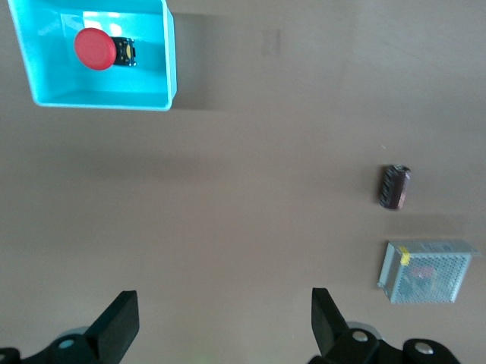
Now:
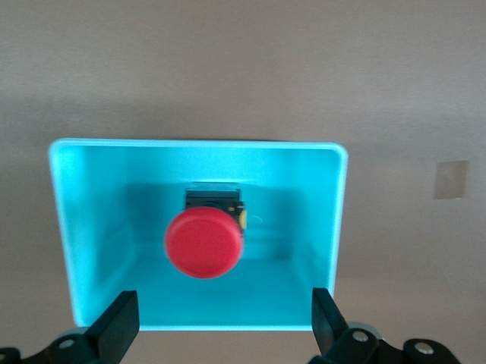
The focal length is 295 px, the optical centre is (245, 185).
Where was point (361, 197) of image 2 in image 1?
[214, 53]
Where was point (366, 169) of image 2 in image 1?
[215, 33]
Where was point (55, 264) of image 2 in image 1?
[26, 94]
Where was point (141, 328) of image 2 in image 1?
[71, 107]
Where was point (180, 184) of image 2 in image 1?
hidden
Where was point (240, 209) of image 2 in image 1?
[125, 44]
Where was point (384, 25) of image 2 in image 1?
out of view
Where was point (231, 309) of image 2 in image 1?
[123, 104]
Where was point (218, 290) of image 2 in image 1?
[120, 100]
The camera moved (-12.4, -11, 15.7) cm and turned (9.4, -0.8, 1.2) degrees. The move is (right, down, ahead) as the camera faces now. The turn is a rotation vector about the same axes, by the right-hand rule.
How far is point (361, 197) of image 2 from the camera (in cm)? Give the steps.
Same point in image 1: (214, 53)
Lens distortion: small
With the camera's turn undone = (214, 53) rotated by (-9.4, 0.8, -1.2) degrees = (218, 108)
Disparity in x = 218 - 361 = -143 px
Pixels from centre = 218 - 245 = -27 px
Depth = (focal length * move right - pixels from centre * move ahead) / disparity = (295 * (-12.4) - (-27) * 15.7) / (-143) = (-3658 - (-423.9)) / (-143) = -3234.1 / (-143) = 22.6 cm
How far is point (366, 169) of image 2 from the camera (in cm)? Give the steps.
Same point in image 1: (215, 33)
Lens distortion: small
With the camera's turn undone = (215, 33) rotated by (-9.4, 0.8, -1.2) degrees = (219, 91)
Disparity in x = 219 - 366 = -147 px
Pixels from centre = 219 - 245 = -26 px
Depth = (focal length * move right - pixels from centre * move ahead) / disparity = (295 * (-12.4) - (-26) * 15.7) / (-147) = (-3658 - (-408.2)) / (-147) = -3249.8 / (-147) = 22.1 cm
